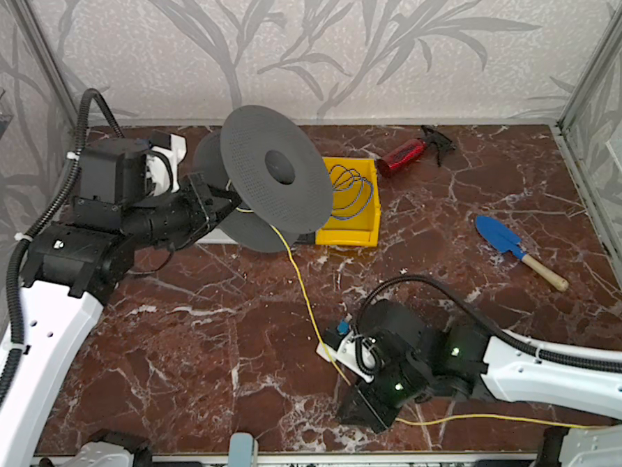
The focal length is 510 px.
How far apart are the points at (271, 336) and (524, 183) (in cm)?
64.7
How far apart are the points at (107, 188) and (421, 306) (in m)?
0.639
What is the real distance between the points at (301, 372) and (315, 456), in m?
0.128
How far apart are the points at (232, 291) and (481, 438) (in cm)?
48.0
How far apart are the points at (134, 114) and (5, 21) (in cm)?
35.2
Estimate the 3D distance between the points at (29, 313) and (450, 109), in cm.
104.9
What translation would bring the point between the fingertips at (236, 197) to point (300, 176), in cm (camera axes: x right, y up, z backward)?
8.8, 2.9, -2.2
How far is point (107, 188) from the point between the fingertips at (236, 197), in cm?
22.1
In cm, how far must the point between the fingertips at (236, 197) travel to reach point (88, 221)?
22.2
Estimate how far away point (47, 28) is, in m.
1.064
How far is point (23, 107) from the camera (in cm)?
106.0
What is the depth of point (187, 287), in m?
0.969
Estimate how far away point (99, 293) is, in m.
0.487
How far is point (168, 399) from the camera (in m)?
0.840
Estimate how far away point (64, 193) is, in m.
0.524
